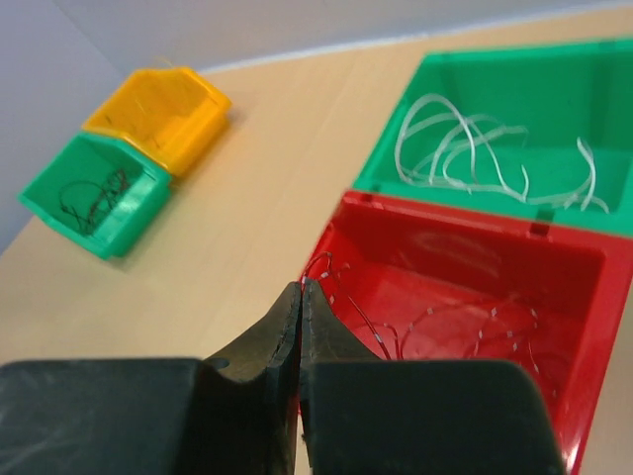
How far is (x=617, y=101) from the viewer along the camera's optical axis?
214 millimetres

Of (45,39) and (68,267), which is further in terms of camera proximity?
(45,39)

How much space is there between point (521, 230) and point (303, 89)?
369mm

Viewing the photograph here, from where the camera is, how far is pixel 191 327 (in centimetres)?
34.4

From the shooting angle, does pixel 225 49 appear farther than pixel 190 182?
Yes

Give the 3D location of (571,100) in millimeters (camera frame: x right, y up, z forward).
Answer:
(151, 83, 230)

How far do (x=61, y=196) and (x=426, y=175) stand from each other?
47.3 cm

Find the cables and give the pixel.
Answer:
[481, 334]

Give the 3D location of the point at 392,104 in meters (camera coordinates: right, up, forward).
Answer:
(0.072, 0.133, 0.383)

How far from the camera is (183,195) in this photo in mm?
466

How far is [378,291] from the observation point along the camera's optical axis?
274mm

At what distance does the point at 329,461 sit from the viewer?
0.094ft

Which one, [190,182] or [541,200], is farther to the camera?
[190,182]

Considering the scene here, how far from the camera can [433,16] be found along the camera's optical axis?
408 millimetres

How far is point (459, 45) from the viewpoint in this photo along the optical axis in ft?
1.268

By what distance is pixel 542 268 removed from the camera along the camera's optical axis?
17.7 centimetres

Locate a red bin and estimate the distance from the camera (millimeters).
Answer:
(445,227), 194 millimeters

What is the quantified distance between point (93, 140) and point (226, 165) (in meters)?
0.175

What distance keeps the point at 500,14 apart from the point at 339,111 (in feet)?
0.591

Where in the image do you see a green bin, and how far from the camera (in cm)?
(514, 64), 23.2 cm
